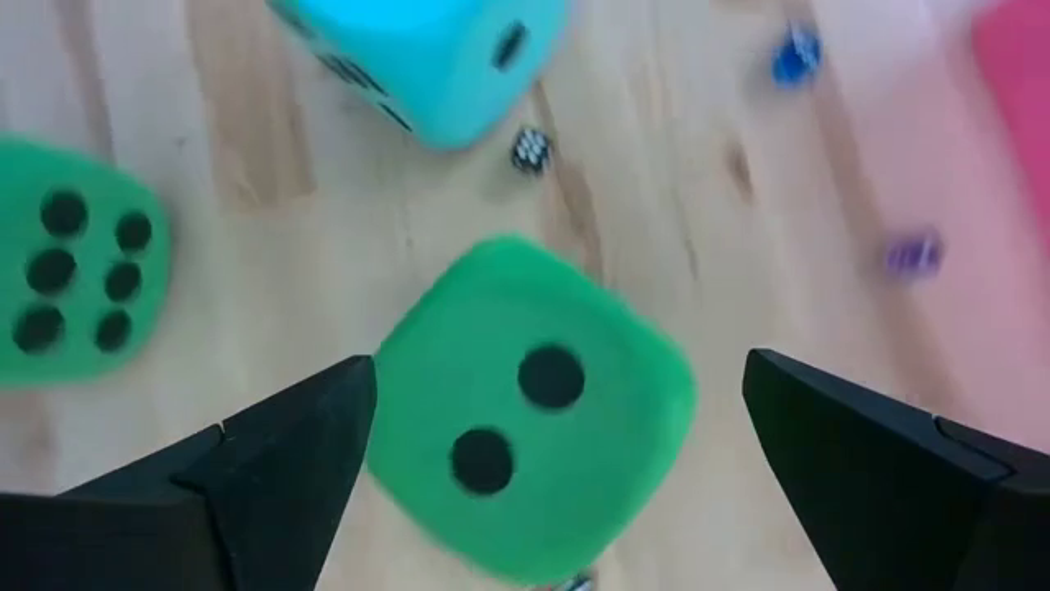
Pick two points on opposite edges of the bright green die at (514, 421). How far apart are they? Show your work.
Real size ≈ 7.7 cm
Edge pixels: (425, 529), (617, 298)
Size in pixels = √((617 − 425)² + (529 − 298)²) = 300 px
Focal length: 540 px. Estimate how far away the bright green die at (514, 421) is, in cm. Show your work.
Distance from the camera = focal length × real size ÷ size in pixels = 540 × 7.7 ÷ 300 = 13.9 cm
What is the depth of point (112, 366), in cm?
20.2
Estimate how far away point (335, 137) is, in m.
0.23
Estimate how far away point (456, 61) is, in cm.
16.0
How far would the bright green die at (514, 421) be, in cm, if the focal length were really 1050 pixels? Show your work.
Distance from the camera = focal length × real size ÷ size in pixels = 1050 × 7.7 ÷ 300 = 26.9 cm
